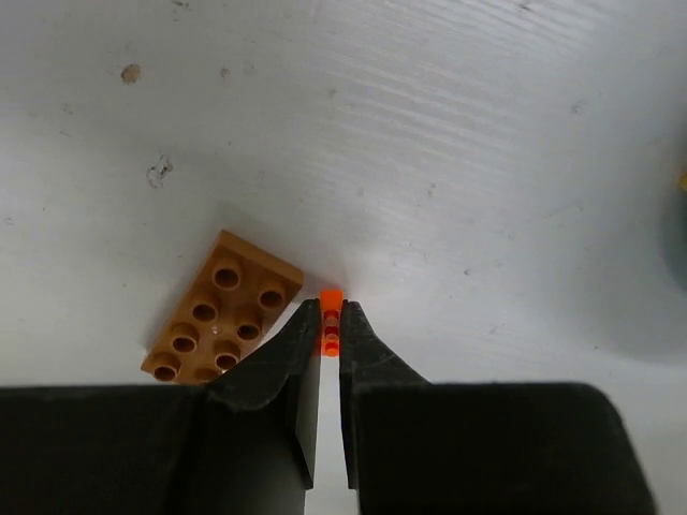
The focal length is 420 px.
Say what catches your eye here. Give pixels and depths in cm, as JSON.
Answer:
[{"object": "thin orange lego", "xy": [331, 305], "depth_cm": 14.7}, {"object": "brown plate", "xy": [220, 314], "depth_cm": 14.4}]

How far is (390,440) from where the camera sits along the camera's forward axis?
0.03 m

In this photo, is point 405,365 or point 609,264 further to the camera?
point 609,264

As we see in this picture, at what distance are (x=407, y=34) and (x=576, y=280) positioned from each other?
0.11m

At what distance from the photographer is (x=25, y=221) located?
12.9 centimetres

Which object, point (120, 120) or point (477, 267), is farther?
point (477, 267)

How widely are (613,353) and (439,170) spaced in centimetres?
12.7

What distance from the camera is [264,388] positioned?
0.241 feet

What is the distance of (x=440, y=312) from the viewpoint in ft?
0.54

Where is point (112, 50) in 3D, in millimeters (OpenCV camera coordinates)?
(-61, -55, 107)

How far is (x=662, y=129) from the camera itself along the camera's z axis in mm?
134

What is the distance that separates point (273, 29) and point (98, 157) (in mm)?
62

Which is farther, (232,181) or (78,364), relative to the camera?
(78,364)

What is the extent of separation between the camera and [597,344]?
0.18 meters

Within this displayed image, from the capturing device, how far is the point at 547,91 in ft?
0.41

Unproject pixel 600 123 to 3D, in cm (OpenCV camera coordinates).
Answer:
(8.0, -4.4, 13.1)

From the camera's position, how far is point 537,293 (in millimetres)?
165

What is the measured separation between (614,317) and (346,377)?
0.484 ft
